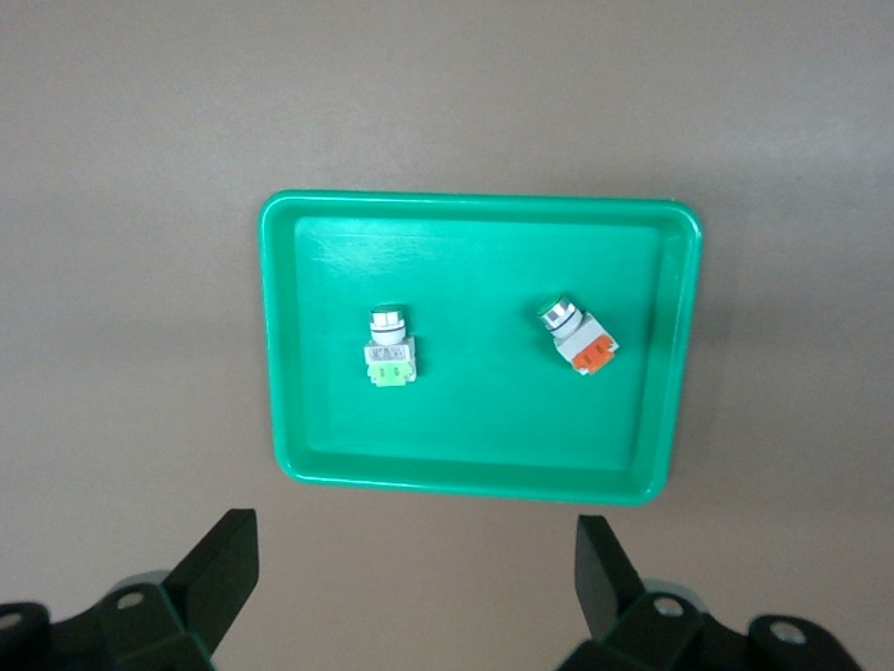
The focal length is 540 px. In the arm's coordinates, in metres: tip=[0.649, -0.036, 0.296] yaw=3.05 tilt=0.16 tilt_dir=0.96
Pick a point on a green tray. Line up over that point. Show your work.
Green tray: at (294, 462)
Going straight down, the gripper lands at: (467, 334)
Offset right in the picture ≈ -0.154 m
Offset up in the picture ≈ -0.113 m
Picture right, in the arm's axes = (cos(yaw), sin(yaw)) = (cos(3.05), sin(3.05)) = (-0.996, 0.091)
Picture up, in the arm's axes = (-sin(yaw), cos(yaw)) = (-0.091, -0.996)
Move = offset right × picture right + offset up × picture up = -0.154 × (-0.996, 0.091) + (-0.113) × (-0.091, -0.996) = (0.164, 0.099) m
New position = tip + move = (0.649, -0.036) + (0.164, 0.099) = (0.813, 0.063) m
Distance to move = √(0.164² + 0.099²) = 0.192 m
Lined up to begin with (within 0.02 m)? 0.192 ≥ 0.02, so no
